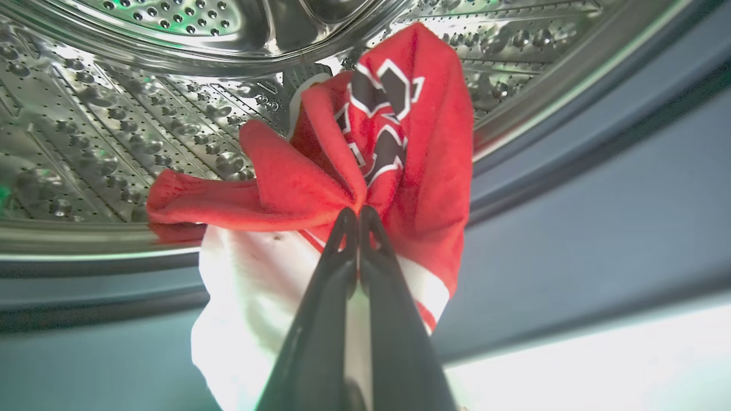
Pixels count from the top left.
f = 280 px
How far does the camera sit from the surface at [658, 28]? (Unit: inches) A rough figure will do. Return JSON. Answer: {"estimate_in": 4}
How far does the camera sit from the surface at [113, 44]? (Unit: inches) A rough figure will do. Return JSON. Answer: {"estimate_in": 10}
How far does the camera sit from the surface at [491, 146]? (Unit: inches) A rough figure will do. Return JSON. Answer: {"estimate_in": 6}
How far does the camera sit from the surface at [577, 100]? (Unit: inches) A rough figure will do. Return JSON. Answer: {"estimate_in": 5}
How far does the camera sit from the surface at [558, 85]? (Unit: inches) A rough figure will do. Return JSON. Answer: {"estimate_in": 5}
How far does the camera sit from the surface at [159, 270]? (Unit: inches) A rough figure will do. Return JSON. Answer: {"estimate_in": 6}
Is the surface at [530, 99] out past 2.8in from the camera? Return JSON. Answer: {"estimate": true}
